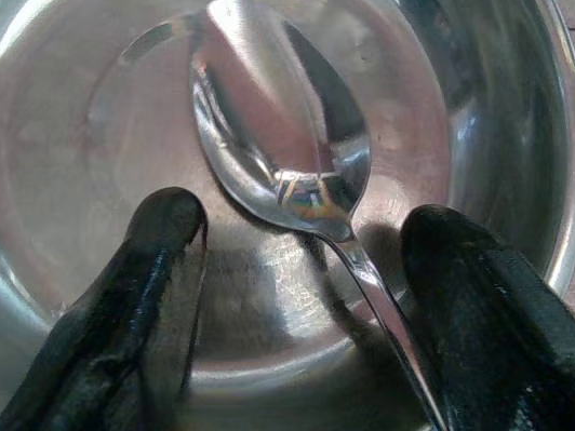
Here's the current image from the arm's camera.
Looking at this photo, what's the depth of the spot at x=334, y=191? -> 110 millimetres
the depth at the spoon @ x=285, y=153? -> 110 millimetres
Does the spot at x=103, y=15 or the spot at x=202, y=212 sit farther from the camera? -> the spot at x=103, y=15
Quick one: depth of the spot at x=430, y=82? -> 129 millimetres
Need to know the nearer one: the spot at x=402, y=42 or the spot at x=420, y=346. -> the spot at x=420, y=346
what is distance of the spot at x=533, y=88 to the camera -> 113 millimetres
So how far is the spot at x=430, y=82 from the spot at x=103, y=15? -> 98 millimetres
